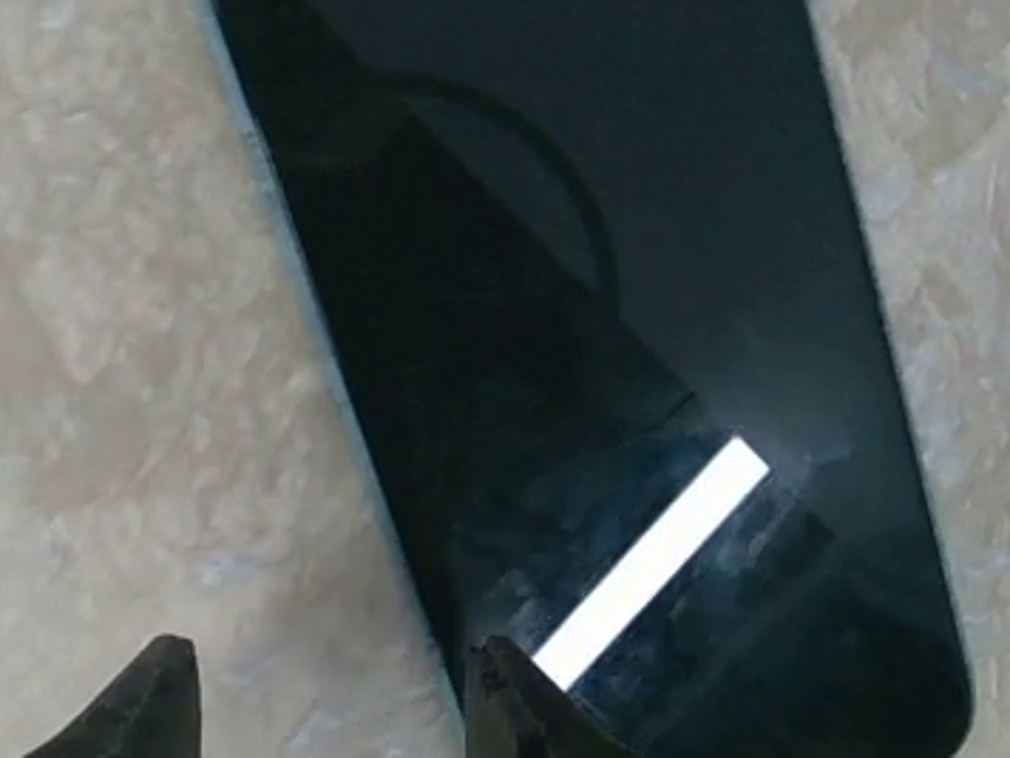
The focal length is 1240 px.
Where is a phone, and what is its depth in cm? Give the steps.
Position in the image: (512, 7)
Opposite edges: (338, 373), (864, 241)
Size in pixels = √((864 − 338)² + (373 − 241)²) = 542 px
True size ≈ 7.1 cm
Depth = focal length × true size ÷ size in pixels = 1240 × 7.1 ÷ 542 = 16.2 cm
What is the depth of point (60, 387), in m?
0.17
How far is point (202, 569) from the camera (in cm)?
17.2
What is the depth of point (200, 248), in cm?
16.2
